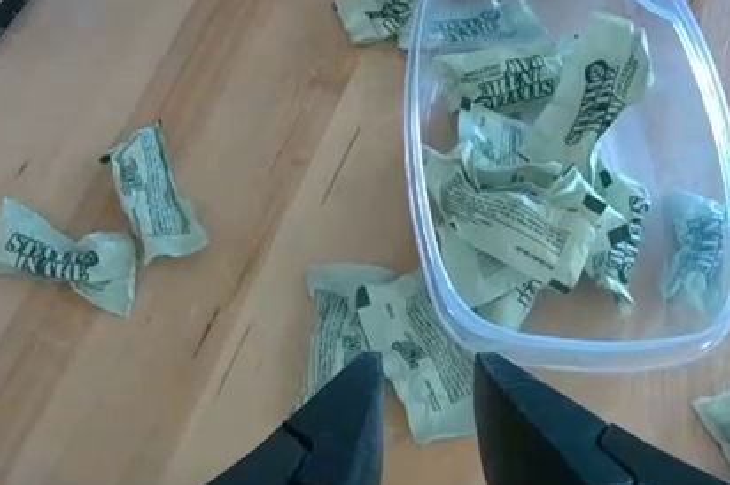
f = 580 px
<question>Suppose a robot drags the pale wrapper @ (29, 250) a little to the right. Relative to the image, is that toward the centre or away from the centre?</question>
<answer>Toward the centre</answer>
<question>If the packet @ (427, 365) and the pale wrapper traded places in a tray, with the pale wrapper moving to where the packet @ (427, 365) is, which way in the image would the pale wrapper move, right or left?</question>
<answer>Right</answer>
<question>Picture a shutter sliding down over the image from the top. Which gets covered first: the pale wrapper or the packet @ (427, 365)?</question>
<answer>The pale wrapper</answer>
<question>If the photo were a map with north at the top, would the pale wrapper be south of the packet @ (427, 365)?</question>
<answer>No</answer>
